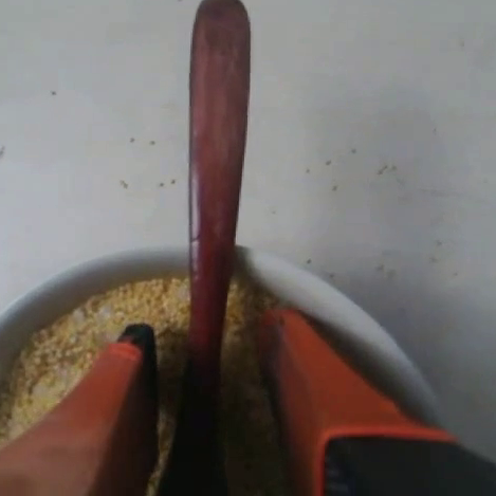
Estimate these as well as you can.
Distance from the claw tips to the bowl at pixel (11, 317) is estimated at 51 mm.
To line up with the grain at pixel (63, 349), the gripper must shift left.
Moving straight along its axis, the tool tip reaches the level of the grain at pixel (63, 349) after 11 mm.
